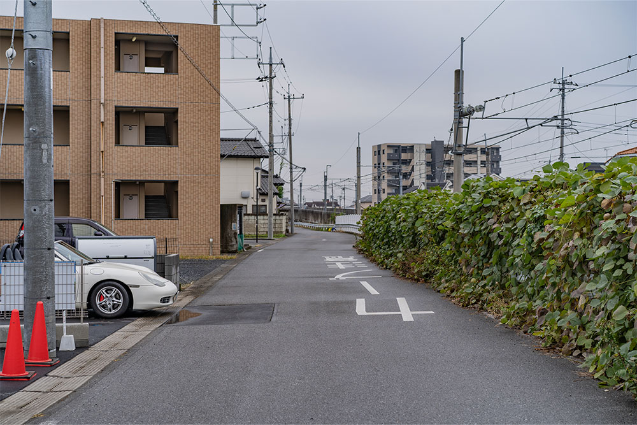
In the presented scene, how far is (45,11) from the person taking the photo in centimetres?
655

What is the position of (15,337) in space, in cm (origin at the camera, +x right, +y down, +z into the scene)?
(-289, 119, 575)

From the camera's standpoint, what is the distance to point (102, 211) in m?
22.0

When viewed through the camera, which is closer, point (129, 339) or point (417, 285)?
point (129, 339)

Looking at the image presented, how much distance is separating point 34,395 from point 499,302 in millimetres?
6808

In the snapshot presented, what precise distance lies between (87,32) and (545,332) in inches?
807

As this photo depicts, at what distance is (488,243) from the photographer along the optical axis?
33.8ft

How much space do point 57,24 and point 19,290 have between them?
57.0 ft

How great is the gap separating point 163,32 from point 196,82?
2219 millimetres

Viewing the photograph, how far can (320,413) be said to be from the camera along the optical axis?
471 cm

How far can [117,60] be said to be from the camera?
77.3 feet

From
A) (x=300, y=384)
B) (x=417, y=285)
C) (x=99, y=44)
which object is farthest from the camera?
(x=99, y=44)

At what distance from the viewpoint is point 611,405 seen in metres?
4.84

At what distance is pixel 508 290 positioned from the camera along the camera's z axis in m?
9.64

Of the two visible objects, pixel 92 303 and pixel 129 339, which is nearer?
pixel 129 339

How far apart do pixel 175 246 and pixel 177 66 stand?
700 centimetres

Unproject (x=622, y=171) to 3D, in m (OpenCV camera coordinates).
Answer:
(2.96, -0.40, 5.87)

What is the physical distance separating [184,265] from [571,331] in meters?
15.4

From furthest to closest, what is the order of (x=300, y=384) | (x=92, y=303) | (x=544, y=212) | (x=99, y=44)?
(x=99, y=44), (x=92, y=303), (x=544, y=212), (x=300, y=384)

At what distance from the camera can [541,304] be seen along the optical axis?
7500 millimetres

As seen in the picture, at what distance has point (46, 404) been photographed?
5027 millimetres

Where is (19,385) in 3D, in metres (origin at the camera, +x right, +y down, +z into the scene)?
(-2.77, 1.61, 5.57)

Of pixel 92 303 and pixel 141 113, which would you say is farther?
pixel 141 113
